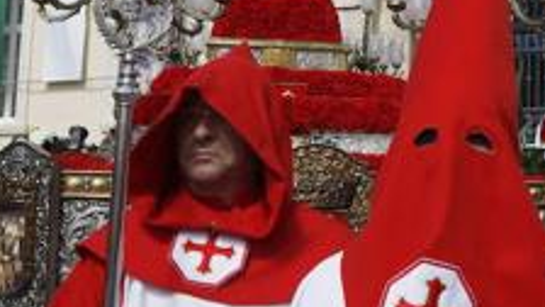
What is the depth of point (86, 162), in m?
4.338
